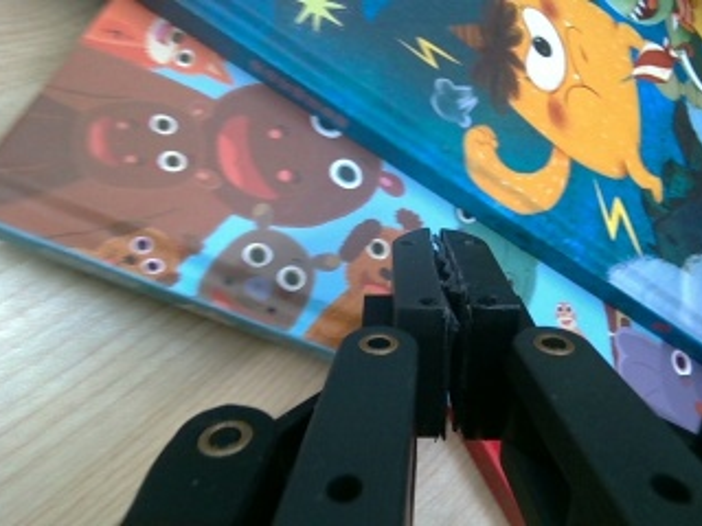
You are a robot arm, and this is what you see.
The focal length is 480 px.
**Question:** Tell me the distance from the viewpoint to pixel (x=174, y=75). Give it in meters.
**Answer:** 0.12

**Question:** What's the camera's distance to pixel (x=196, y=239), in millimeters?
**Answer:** 111

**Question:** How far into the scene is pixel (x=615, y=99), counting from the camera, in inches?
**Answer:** 7

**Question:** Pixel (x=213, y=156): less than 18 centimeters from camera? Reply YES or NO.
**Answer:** YES.

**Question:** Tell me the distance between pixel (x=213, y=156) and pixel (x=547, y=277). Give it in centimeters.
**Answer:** 10

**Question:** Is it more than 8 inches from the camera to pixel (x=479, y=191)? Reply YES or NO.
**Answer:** NO.

